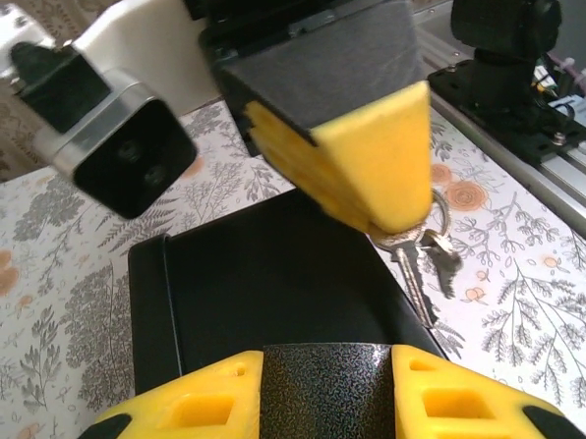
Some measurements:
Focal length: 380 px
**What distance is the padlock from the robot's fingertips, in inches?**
0.5 inches

